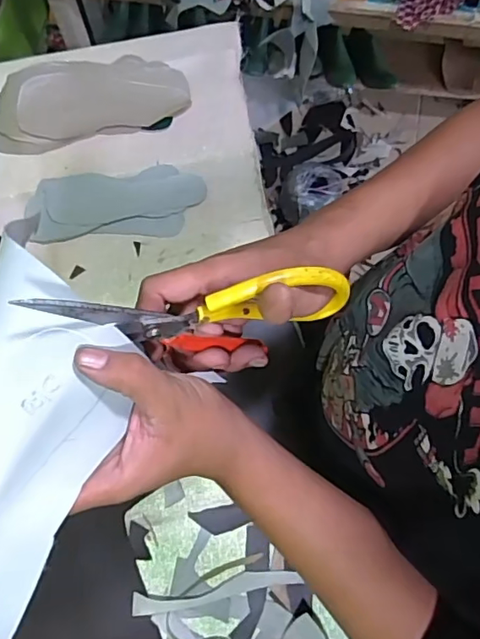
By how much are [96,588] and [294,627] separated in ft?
0.83

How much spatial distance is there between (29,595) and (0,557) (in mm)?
24

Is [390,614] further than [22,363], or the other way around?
[390,614]

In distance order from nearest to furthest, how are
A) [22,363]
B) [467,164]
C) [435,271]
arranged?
[22,363]
[435,271]
[467,164]

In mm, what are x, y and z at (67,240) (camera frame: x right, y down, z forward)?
(-259, -119, 818)

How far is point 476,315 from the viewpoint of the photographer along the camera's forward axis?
0.31m

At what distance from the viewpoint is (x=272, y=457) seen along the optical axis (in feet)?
1.17

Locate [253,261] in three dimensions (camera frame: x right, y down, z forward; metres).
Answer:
(0.008, -0.037, 0.346)

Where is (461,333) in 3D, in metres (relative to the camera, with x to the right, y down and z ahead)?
(0.130, 0.008, 0.319)

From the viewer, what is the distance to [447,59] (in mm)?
1412

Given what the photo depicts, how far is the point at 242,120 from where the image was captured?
87.8cm

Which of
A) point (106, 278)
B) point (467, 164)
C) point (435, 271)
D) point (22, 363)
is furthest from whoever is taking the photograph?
point (106, 278)

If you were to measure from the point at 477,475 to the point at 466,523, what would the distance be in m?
0.03

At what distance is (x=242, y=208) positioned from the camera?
83.2cm

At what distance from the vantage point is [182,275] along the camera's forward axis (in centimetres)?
34.5

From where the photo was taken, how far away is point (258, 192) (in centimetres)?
84.0

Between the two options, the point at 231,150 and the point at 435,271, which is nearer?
the point at 435,271

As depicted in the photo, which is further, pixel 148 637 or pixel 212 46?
pixel 212 46

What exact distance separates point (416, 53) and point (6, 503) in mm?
1567

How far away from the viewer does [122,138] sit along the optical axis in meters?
0.86

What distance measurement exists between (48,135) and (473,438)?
0.78 m

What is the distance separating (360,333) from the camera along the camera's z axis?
421mm

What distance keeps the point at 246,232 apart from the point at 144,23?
0.95m
